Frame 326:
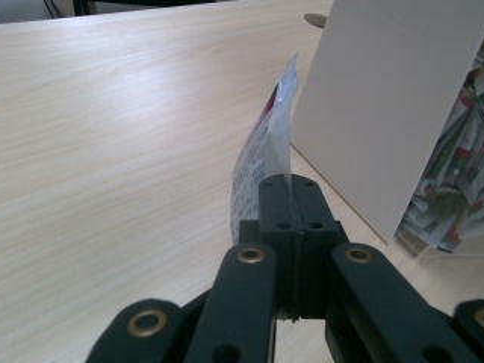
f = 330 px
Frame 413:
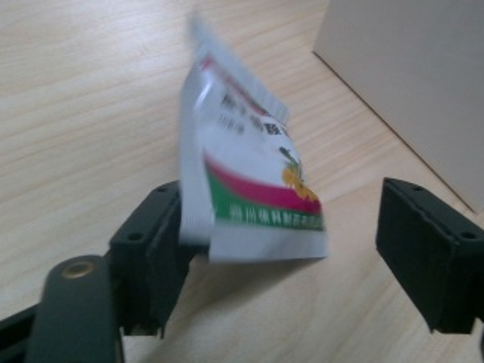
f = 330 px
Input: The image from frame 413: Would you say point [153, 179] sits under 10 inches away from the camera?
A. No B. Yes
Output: B
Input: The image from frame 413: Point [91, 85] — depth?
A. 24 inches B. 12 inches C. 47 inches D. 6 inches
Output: D
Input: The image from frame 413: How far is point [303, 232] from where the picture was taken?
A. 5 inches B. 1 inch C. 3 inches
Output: A
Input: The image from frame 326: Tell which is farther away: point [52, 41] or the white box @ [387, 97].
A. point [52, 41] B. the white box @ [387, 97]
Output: A
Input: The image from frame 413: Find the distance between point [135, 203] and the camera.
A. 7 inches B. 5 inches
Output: B
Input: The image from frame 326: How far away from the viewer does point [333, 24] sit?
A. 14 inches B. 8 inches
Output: B
